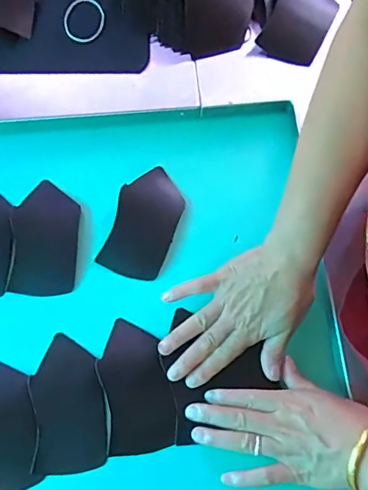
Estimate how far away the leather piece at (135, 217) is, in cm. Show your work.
Endpoints: (161, 167), (120, 275)
Actual size ≈ 12.8 cm
Size in pixels = √((161 − 120)² + (275 − 167)²) = 116 px
Focal length ≈ 460 px
Distance from the camera = focal length × actual size / size in pixels = 460 × 12.8 / 116 = 50.8 cm
